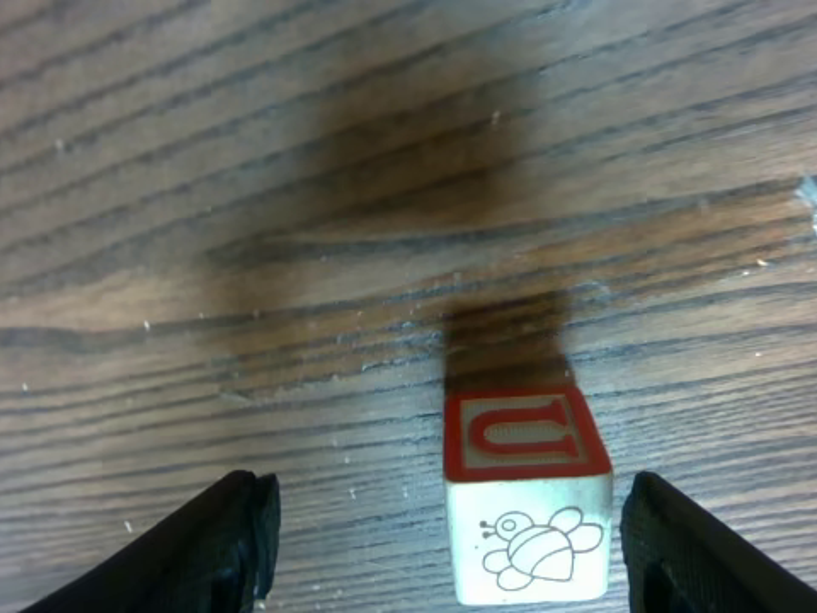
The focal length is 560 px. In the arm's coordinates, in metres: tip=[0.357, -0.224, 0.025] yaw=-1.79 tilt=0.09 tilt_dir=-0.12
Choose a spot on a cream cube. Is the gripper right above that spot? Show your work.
Cream cube: pixel (525, 453)
Going straight down, the gripper lands at: (427, 456)
Offset right in the picture ≈ 0.018 m
Offset up in the picture ≈ 0.004 m
Picture right, in the arm's axes = (cos(yaw), sin(yaw)) = (cos(-1.79), sin(-1.79)) = (-0.217, -0.976)
Picture up, in the arm's axes = (-sin(yaw), cos(yaw)) = (0.976, -0.217)
Move = offset right · picture right + offset up · picture up = 0.018 · (-0.217, -0.976) + 0.004 · (0.976, -0.217) = (0.000, -0.018) m
Target = tip + move = (0.357, -0.224) + (0.000, -0.018) = (0.357, -0.242) m
Length of the move = √(0.000² + (-0.018)²) = 0.018 m
Lined up (within 0.02 m)? 0.018 < 0.02, so yes
